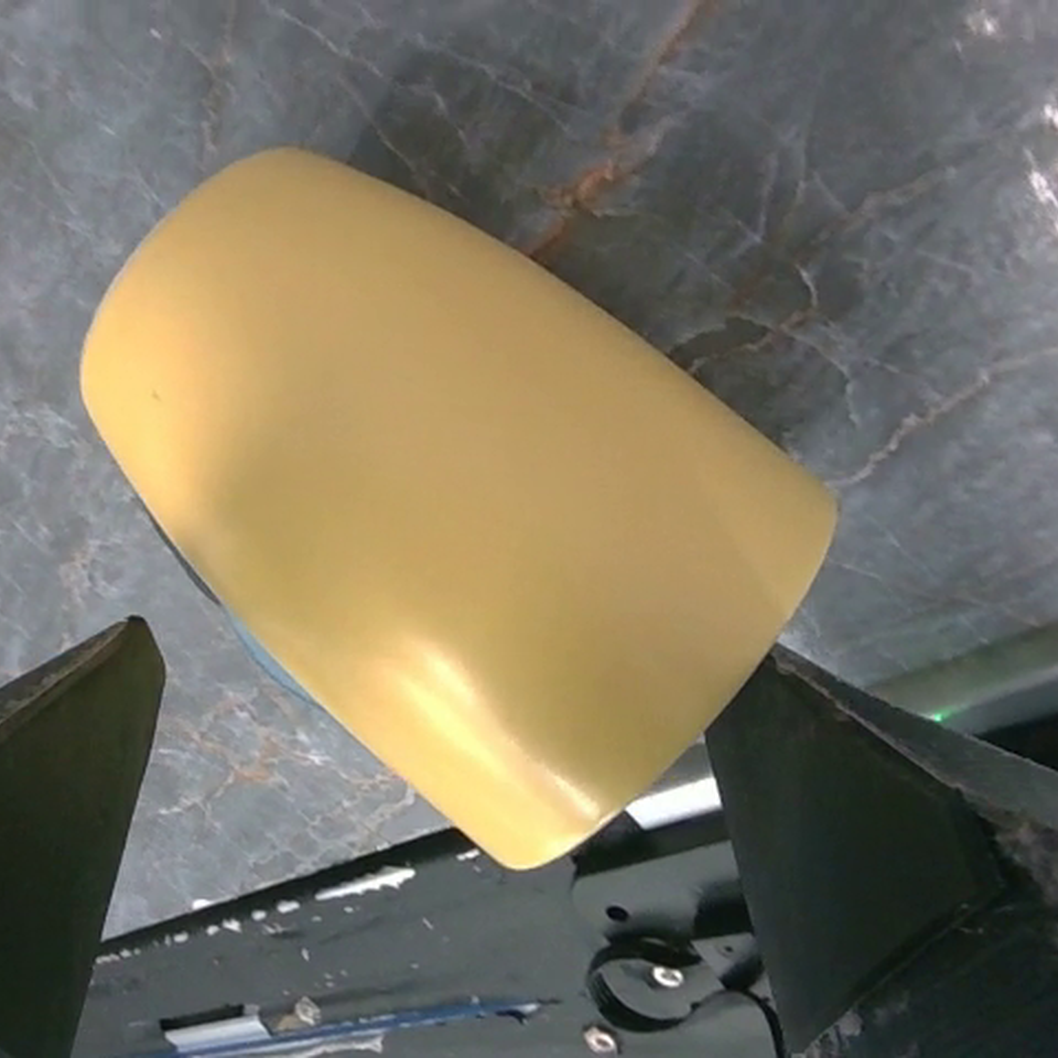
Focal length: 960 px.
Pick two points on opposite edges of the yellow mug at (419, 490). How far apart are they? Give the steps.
Physical size ≈ 6.7 cm
Endpoints: (280, 664), (578, 293)
Size in the image = √((578 - 280)² + (664 - 293)²) = 476 px
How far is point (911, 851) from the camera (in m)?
0.083
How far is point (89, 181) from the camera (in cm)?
20.0
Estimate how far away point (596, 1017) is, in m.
0.288
